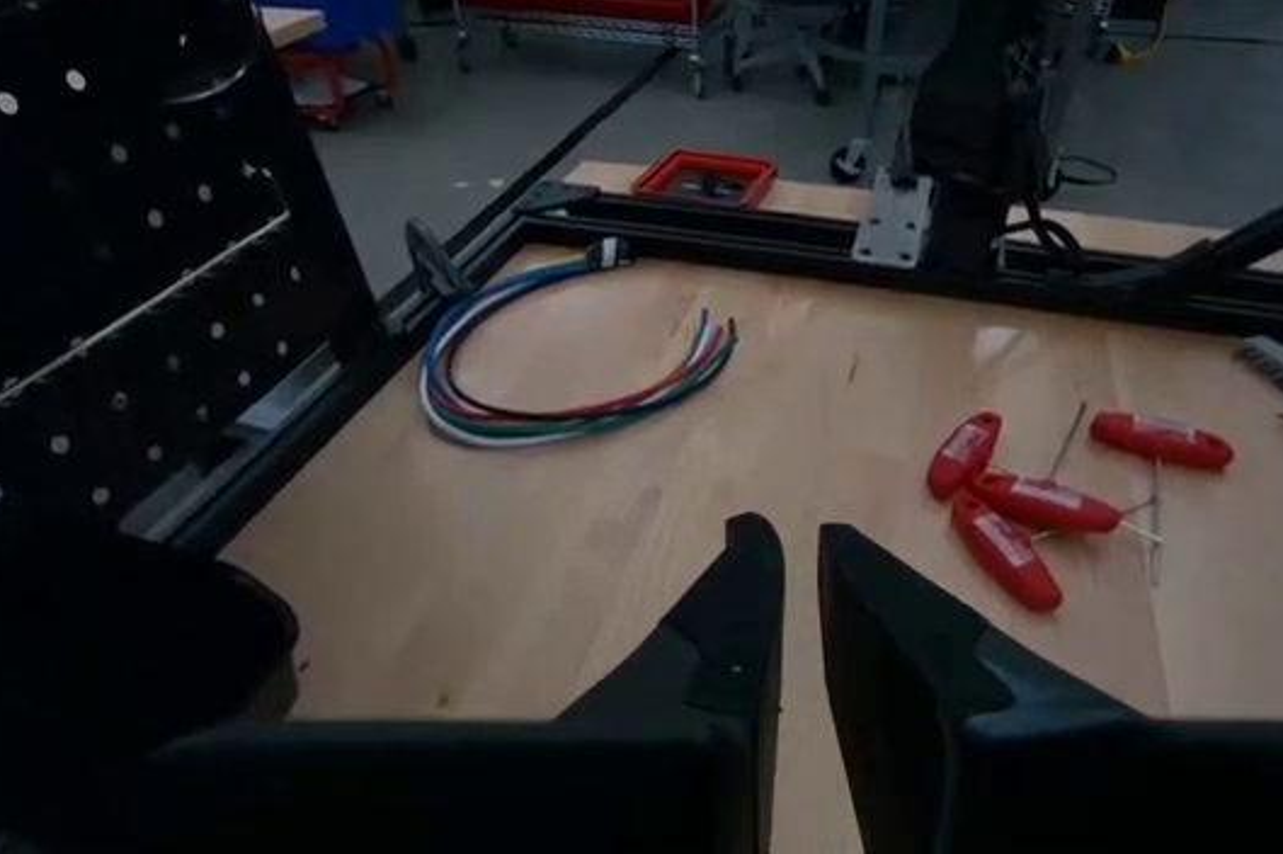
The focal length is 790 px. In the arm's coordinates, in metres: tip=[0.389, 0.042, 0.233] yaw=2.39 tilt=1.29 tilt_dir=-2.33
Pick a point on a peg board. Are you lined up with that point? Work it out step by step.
Peg board: at (129, 151)
Spot straight below the gripper: below the picture
Offset right in the picture ≈ -0.287 m
Offset up in the picture ≈ 0.289 m
Picture right, in the arm's axes = (cos(yaw), sin(yaw)) = (cos(2.39), sin(2.39)) = (-0.731, 0.683)
Picture up, in the arm's axes = (-sin(yaw), cos(yaw)) = (-0.683, -0.731)
Move = offset right * picture right + offset up * picture up = -0.287 * (-0.731, 0.683) + 0.289 * (-0.683, -0.731) = (0.012, -0.407) m
New position = tip + move = (0.389, 0.042) + (0.012, -0.407) = (0.401, -0.365) m
Distance to move = sqrt(0.012^2 + (-0.407)^2) = 0.407 m
Lined up (within 0.02 m)? 0.407 >= 0.02, so no
